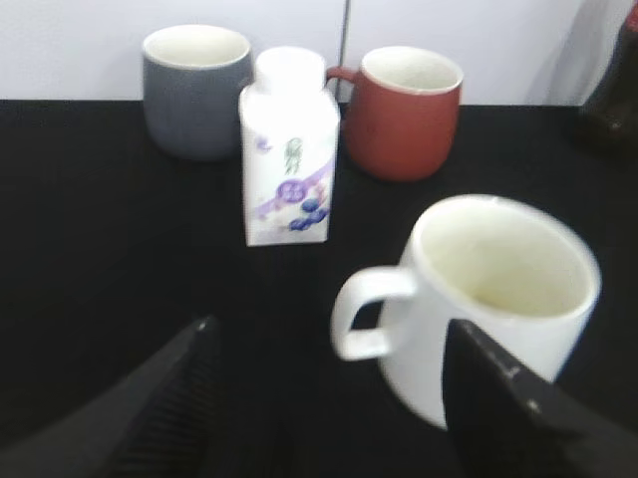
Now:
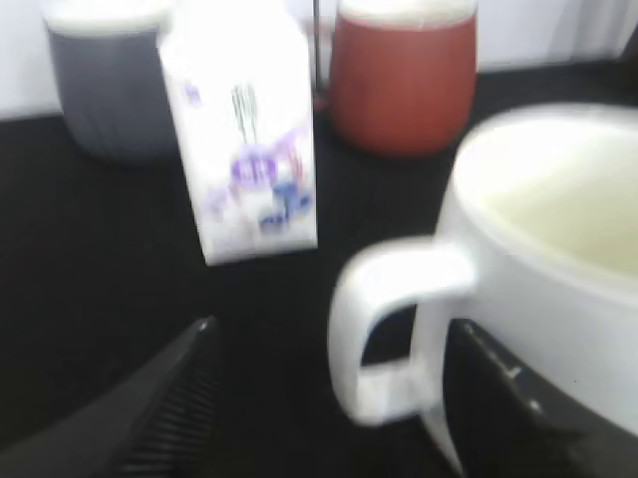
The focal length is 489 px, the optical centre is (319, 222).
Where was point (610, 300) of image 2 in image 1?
[469, 312]
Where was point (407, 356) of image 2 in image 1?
[375, 327]
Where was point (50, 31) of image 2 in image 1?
[145, 58]
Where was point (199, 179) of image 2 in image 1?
[255, 195]
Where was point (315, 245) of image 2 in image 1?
[325, 239]
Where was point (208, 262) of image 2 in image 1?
[248, 244]
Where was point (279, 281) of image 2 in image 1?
[298, 266]
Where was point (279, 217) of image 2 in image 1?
[303, 222]
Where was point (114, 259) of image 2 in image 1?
[186, 236]
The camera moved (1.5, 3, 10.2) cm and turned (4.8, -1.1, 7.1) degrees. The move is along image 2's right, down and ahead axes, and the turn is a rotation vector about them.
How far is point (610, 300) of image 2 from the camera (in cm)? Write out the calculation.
Match in image 1: (469, 312)
Lens distortion: small
Without the rotation = (469, 312) rotated by (-4.8, 1.1, -7.1) degrees = (495, 335)
Disparity in x = 495 − 610 = -115 px
Pixels from centre = 495 − 319 = 176 px
Depth = (focal length × move right − pixels from centre × move ahead) ÷ disparity = (489 × 1.5 − 176 × 10.2) ÷ (-115) = (733.5 − 1795.2) ÷ (-115) = -1061.7 ÷ (-115) = 9.2 cm
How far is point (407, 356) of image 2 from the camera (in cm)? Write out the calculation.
Match in image 1: (375, 327)
Lens distortion: small
Without the rotation = (375, 327) rotated by (-4.8, 1.1, -7.1) degrees = (401, 362)
Disparity in x = 401 − 407 = -6 px, too small to triangulate
Depth by eye ≈ 17.7 cm
